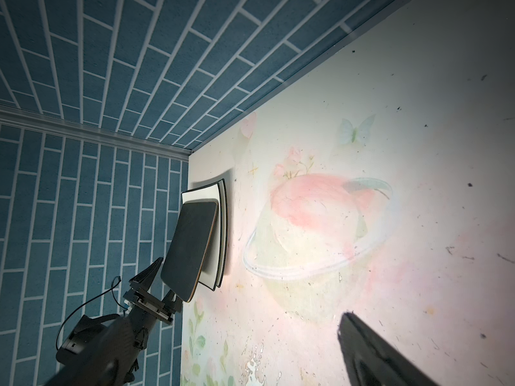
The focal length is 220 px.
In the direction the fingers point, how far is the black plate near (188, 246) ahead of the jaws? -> About 0.350m along the axis.
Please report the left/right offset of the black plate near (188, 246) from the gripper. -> It comes to 0.097m to the left.
